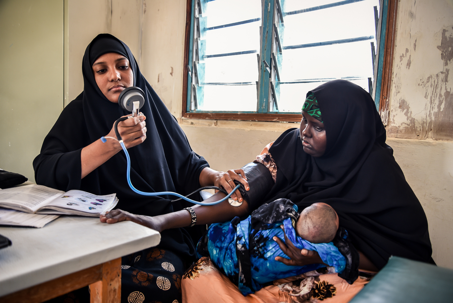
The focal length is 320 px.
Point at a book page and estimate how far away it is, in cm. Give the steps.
Location: (82, 202)
Endpoints: (43, 207), (115, 201)
Span in the image = sqrt((115 - 43)**2 + (207 - 201)**2) = 72 px
Real span ~ 19.5 cm
Depth = focal length * real span / span in the image = 320 * 19.5 / 72 = 86.7 cm
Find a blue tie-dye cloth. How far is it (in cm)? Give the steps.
Location: (261, 253)
Endpoints: (197, 247), (345, 260)
Span in the image = sqrt((345 - 197)**2 + (260 - 247)**2) = 149 px
Real span ~ 43.9 cm
Depth = focal length * real span / span in the image = 320 * 43.9 / 149 = 94.3 cm
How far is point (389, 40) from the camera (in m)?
1.503
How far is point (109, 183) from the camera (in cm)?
118.5
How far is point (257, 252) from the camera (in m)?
0.954
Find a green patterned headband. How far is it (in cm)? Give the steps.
Location: (312, 107)
Endpoints: (307, 95), (321, 122)
Span in the image = sqrt((321 - 307)**2 + (122 - 95)**2) = 30 px
Real span ~ 10.8 cm
Depth = focal length * real span / span in the image = 320 * 10.8 / 30 = 115.2 cm
